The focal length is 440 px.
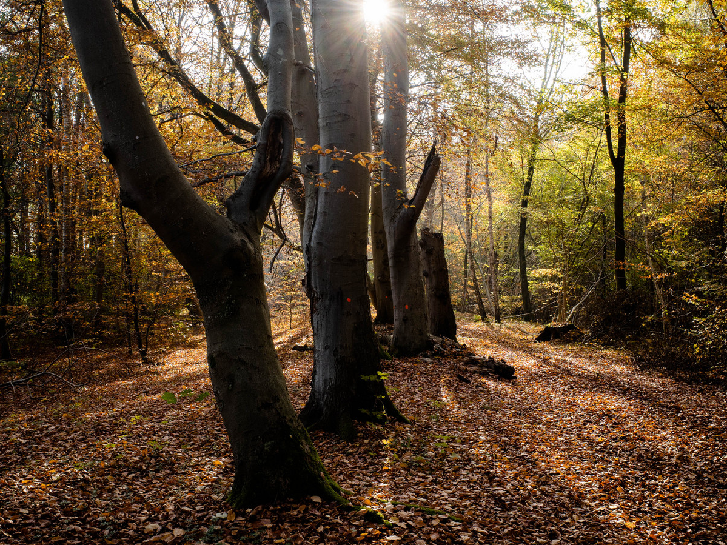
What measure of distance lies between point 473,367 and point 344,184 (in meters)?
5.00

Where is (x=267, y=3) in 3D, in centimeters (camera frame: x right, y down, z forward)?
(-87, -248, 409)

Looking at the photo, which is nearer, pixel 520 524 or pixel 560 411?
pixel 520 524

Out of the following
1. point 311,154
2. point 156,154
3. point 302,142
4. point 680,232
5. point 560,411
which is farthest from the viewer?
point 680,232

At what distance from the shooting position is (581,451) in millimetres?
4982

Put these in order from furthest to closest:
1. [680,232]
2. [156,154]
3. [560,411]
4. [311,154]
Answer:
[680,232]
[560,411]
[311,154]
[156,154]

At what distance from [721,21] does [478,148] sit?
6447 mm

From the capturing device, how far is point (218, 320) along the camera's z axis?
10.1 ft

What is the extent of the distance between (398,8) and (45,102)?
10.4 metres

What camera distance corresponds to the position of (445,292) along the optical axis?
32.5 feet

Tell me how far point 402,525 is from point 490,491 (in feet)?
3.80

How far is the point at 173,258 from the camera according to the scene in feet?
46.7

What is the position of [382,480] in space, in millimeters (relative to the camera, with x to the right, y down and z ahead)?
(184, 1833, 3986)

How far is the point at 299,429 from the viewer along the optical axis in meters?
3.36

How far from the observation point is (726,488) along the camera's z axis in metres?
4.01

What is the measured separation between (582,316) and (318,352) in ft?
34.2

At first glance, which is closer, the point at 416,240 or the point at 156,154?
the point at 156,154

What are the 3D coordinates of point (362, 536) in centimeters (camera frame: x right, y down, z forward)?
(0, 175, 302)

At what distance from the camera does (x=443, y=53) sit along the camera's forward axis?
11050 mm

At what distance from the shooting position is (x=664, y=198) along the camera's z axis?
1284cm

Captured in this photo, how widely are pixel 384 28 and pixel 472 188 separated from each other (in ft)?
12.0

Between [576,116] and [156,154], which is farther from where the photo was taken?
[576,116]

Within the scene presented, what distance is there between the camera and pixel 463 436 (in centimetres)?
523
